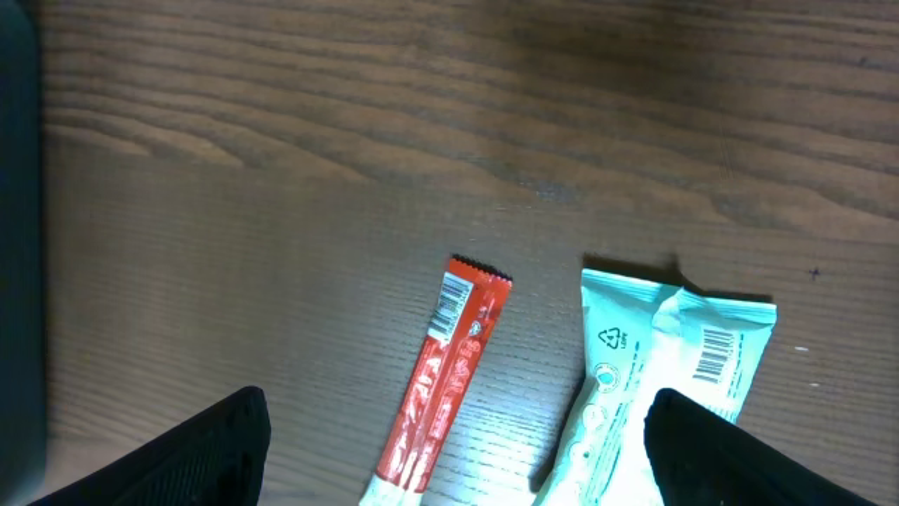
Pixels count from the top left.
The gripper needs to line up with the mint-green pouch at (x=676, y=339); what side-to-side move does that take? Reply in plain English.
To line the gripper up with the mint-green pouch at (x=676, y=339), it needs to move 9.7 centimetres right.

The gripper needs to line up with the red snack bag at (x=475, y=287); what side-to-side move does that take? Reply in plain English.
To line the gripper up with the red snack bag at (x=475, y=287), it needs to move 1.2 centimetres right.

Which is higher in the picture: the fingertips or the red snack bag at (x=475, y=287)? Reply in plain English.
In the picture, the red snack bag at (x=475, y=287) appears higher than the fingertips.

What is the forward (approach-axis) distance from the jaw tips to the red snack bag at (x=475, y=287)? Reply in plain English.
The red snack bag at (x=475, y=287) lies ahead of the gripper tips, along the gripper axis, by 12.6 centimetres.

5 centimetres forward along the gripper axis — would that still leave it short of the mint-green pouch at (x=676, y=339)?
Yes

